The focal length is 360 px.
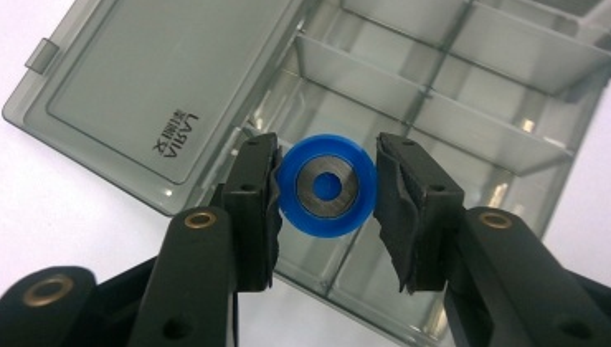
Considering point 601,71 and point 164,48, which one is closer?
point 601,71

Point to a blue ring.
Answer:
(324, 185)

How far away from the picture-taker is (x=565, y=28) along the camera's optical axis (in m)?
0.200

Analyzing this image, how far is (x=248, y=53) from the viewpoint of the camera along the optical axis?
0.199 meters

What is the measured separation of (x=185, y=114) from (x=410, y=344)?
0.522 feet

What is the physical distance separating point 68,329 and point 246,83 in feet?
0.521

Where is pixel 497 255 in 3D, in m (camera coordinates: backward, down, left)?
(-0.063, 0.014, -0.034)

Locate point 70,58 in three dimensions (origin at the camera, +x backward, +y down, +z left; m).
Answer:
(-0.211, -0.068, 0.139)

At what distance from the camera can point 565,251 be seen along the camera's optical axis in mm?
177

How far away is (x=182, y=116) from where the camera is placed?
7.41 inches

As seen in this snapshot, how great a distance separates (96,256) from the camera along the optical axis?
0.629 feet

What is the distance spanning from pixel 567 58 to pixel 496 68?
0.113 ft

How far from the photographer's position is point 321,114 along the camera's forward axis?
0.200 metres

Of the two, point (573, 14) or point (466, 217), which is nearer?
point (466, 217)

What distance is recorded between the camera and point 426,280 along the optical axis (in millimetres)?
81

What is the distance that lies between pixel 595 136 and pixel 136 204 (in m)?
0.249

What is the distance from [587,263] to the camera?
17.5 centimetres

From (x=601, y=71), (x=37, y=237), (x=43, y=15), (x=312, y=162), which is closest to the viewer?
(x=312, y=162)
